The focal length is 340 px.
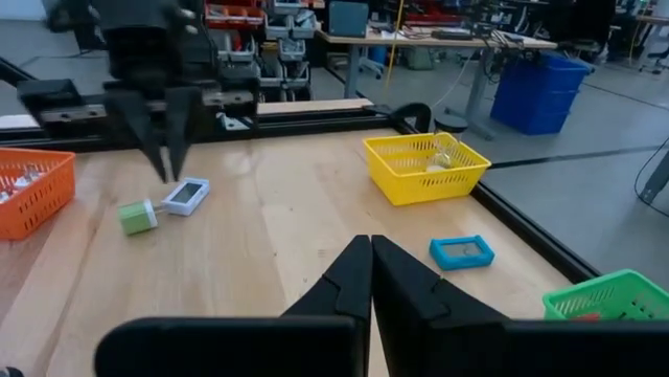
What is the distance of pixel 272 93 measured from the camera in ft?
6.72

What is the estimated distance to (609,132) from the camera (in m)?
2.97

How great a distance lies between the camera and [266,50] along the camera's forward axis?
81.61 inches

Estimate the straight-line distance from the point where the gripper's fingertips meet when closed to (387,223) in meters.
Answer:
0.33

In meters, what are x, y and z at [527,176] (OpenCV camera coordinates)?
(1.256, -0.089, 2.226)

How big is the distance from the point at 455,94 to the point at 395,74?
0.78 meters

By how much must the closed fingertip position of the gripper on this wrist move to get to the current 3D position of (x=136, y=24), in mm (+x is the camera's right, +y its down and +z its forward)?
(-163, -144, 147)

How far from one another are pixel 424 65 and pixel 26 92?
13.530 feet

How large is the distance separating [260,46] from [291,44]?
0.637ft

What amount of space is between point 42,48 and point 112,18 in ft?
15.15

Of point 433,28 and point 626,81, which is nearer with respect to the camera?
point 433,28

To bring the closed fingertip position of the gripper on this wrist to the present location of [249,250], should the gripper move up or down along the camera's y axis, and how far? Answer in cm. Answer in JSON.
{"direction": "down", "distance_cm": 4.9}

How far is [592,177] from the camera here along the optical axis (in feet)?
7.41

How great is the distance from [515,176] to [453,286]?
7.998ft

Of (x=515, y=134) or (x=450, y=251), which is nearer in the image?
(x=450, y=251)

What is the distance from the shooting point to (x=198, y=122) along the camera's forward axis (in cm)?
30.8

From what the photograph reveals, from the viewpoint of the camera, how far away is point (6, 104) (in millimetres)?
2229

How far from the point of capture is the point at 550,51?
2.79 m

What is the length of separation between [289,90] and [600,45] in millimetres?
4259

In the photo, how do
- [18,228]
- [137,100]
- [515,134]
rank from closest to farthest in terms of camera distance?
[137,100], [18,228], [515,134]

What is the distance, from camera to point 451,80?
383.8cm

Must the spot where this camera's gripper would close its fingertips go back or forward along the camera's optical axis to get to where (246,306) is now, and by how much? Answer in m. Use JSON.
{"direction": "forward", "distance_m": 0.206}

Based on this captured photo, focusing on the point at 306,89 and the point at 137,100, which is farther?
the point at 306,89

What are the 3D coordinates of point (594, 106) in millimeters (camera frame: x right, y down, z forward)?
(2712, -881, 3539)

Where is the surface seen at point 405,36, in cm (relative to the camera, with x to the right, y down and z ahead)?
(42.1, -95.0, 209.0)

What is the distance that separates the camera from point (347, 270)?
0.08m

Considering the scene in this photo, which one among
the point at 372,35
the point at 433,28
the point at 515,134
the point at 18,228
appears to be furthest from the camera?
the point at 515,134
